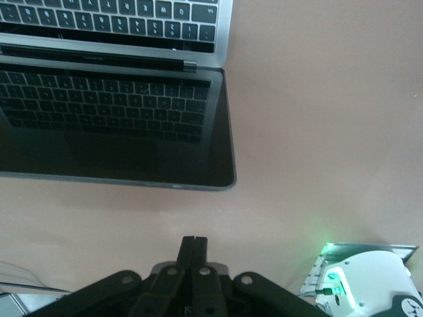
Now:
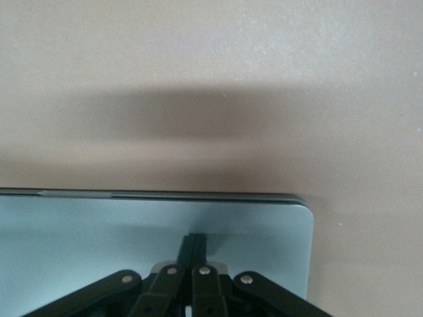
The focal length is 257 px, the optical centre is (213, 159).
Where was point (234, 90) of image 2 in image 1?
out of view
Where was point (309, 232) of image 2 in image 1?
out of view
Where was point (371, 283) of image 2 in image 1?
out of view
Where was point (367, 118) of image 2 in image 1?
out of view
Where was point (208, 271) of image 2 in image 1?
on the gripper
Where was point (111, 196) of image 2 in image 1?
out of view
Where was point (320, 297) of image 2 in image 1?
out of view
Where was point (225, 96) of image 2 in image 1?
out of view
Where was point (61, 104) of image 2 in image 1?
out of view
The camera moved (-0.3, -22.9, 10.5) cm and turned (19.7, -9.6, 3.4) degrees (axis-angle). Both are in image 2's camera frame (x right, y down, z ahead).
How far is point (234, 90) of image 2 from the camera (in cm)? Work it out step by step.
In image 1: out of view, so can't triangulate
Depth ≈ 14.6 cm
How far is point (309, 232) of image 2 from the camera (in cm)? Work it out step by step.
In image 1: out of view, so can't triangulate
Depth ≈ 15.3 cm
